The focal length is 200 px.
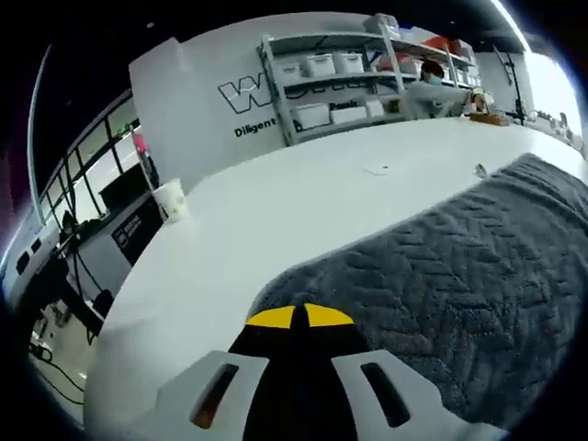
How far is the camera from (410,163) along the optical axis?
308mm

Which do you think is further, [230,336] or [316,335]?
[230,336]

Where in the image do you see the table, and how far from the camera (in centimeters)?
(276, 202), 31.0 centimeters

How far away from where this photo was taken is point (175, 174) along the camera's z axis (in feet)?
6.856

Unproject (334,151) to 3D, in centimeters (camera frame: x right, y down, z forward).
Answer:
(10.6, -19.7, 52.7)

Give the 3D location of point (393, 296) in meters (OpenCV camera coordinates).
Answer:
(0.059, 0.047, 0.103)

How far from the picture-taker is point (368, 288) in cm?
11.4

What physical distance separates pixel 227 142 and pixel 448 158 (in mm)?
2402

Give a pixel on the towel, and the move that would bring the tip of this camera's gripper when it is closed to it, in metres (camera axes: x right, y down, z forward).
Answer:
(441, 276), offset (0.103, -0.011, -0.020)

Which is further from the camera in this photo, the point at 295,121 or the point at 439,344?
the point at 295,121

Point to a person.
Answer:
(432, 87)

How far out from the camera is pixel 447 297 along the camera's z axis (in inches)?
3.33

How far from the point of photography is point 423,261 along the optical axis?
4.80 inches

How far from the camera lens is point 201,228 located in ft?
1.011

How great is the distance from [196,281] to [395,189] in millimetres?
272

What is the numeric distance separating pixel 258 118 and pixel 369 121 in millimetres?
1382

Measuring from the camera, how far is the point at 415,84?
1.085 m

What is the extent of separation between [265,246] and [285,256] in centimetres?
3.4

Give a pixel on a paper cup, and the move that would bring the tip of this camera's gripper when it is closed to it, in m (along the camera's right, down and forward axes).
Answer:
(171, 199), offset (-0.274, -0.095, 0.237)

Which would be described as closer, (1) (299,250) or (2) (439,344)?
(2) (439,344)

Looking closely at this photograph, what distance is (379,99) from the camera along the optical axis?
7.232 feet
